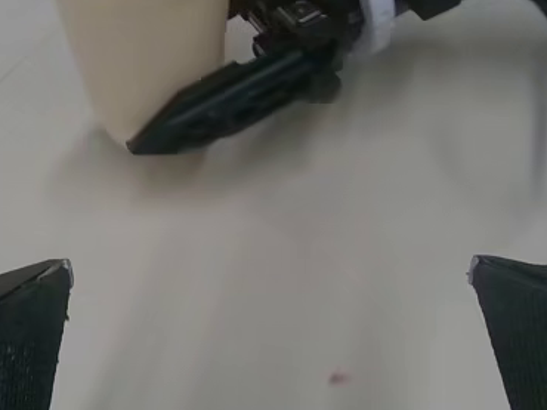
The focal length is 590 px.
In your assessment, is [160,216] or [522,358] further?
[160,216]

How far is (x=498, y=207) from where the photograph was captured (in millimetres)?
266

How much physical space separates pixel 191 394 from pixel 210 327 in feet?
0.093

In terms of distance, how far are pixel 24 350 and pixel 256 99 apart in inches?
6.92

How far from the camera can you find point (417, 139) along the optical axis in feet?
0.968

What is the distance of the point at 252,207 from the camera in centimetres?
26.8

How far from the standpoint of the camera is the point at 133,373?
0.697 ft

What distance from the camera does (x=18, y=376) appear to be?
7.5 cm

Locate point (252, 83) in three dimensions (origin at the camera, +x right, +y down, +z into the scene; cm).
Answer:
(-0.9, -4.8, 23.6)

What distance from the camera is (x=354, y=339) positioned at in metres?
0.222

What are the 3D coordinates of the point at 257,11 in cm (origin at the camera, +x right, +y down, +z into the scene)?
(-0.7, -8.2, 25.2)

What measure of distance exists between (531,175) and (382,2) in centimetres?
10.7

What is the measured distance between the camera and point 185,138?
0.777ft

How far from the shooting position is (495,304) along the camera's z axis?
3.90 inches

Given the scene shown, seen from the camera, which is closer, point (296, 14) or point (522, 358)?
point (522, 358)

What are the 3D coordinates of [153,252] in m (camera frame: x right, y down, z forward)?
(-0.053, 0.021, 0.252)

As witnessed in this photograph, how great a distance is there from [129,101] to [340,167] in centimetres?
10.5

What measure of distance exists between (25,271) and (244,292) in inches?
6.02

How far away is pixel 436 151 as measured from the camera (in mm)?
290
